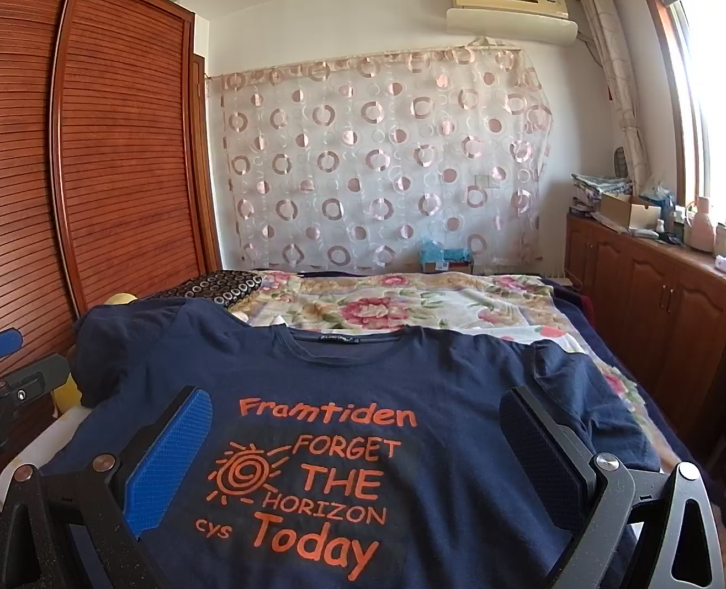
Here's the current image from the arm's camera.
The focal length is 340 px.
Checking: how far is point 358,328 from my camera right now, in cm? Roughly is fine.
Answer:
113 cm
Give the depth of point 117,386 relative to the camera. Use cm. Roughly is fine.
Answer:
31 cm
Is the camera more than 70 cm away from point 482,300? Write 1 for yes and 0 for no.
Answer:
1
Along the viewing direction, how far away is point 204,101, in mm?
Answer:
1953 mm
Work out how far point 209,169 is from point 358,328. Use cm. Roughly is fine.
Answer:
180 cm
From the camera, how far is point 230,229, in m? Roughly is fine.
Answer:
2.32 m
